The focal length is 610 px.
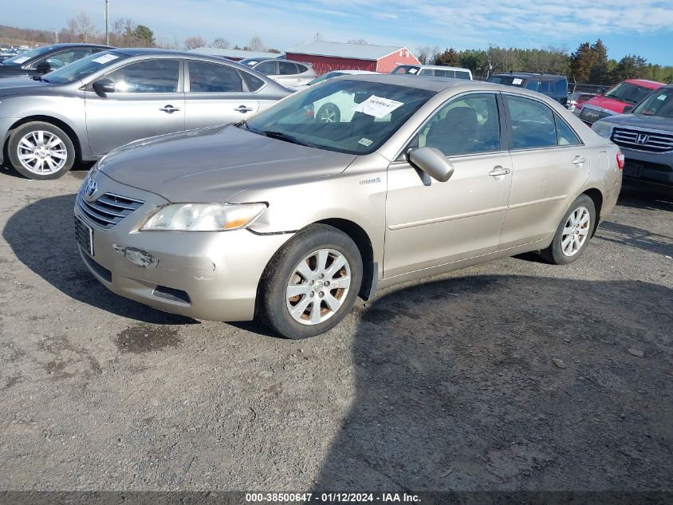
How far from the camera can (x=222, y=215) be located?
341 cm

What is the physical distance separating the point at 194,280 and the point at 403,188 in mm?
1526

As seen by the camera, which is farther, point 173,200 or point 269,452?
point 173,200

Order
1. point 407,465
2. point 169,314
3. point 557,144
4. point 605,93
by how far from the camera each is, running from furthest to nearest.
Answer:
1. point 605,93
2. point 557,144
3. point 169,314
4. point 407,465

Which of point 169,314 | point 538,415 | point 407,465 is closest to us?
point 407,465

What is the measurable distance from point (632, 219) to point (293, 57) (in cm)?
5501

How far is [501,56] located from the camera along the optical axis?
5461cm

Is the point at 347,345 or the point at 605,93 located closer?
the point at 347,345

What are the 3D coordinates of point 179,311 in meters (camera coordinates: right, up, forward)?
(-0.91, -0.34, 3.52)

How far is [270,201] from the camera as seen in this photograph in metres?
3.50

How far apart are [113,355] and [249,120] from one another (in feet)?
7.85

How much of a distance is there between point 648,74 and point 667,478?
4499 centimetres

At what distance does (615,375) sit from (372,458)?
1.89 metres

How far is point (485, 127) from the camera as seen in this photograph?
4.74 metres

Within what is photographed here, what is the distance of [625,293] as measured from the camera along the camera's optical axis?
17.3 feet

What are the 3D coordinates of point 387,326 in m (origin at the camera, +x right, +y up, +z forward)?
(0.35, -0.51, 4.20)

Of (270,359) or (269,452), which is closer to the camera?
(269,452)

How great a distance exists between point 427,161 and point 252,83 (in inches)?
201

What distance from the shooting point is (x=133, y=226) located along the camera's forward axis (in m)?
3.46

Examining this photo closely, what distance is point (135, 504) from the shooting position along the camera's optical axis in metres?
2.44

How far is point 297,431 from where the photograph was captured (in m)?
3.00

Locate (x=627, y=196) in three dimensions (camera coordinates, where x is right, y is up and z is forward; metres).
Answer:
(4.59, 0.88, 9.62)

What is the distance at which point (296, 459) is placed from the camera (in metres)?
2.80
